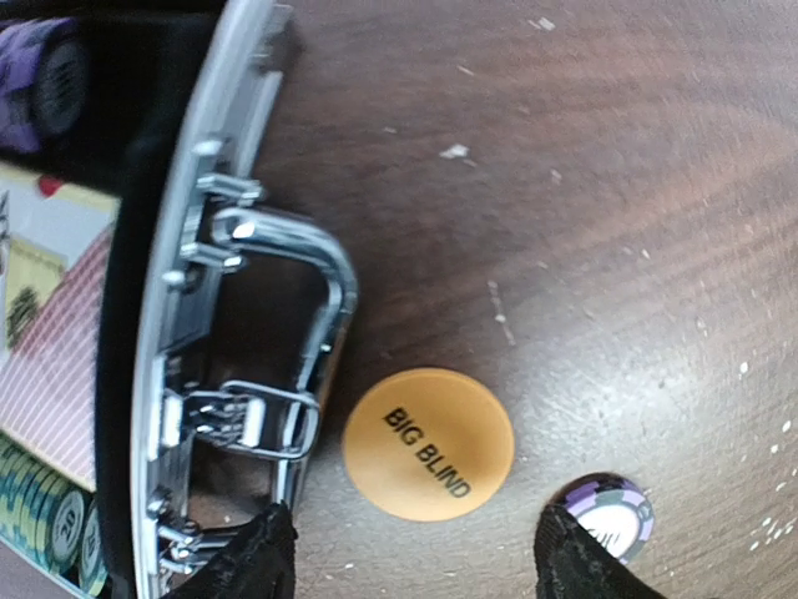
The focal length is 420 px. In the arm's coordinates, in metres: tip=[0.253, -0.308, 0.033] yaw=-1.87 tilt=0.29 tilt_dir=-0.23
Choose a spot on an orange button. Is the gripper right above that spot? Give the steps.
Orange button: pixel (428, 437)
Spot straight below the gripper: (415, 484)
Error right in the image ~ 0.004 m
Error up in the image ~ 0.016 m
Image right, in the arm's axes = (cos(yaw), sin(yaw)) = (cos(-1.87), sin(-1.87)) = (-0.295, -0.956)
Image up, in the arm's axes = (-sin(yaw), cos(yaw)) = (0.956, -0.295)
Move = error right * image right + error up * image up = 0.004 * (-0.295, -0.956) + 0.016 * (0.956, -0.295) = (0.014, -0.009) m
Target = tip + move = (0.253, -0.308) + (0.014, -0.009) = (0.267, -0.317) m
Length of the move = sqrt(0.014**2 + (-0.009)**2) = 0.017 m
Lined up (within 0.02 m)? 0.017 < 0.02, so yes
